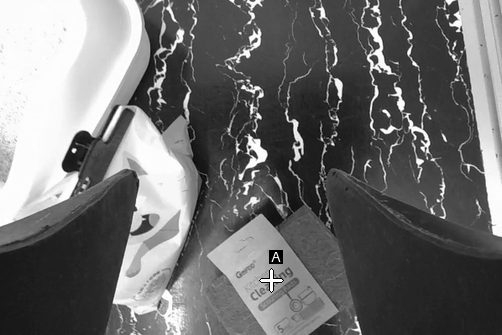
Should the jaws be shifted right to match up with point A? Yep.
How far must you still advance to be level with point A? About 0.026 metres.
